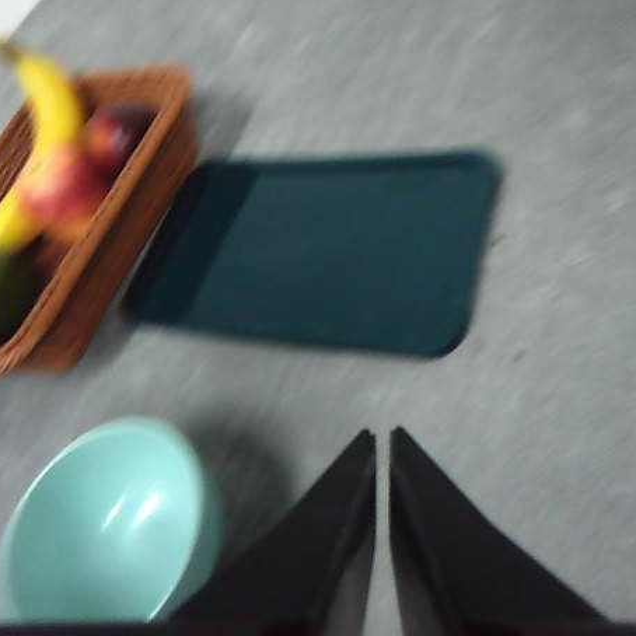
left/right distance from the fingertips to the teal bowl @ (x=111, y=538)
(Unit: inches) left by 6.2
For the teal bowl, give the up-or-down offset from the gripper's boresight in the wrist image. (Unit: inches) down by 7.6
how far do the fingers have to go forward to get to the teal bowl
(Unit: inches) 7.5
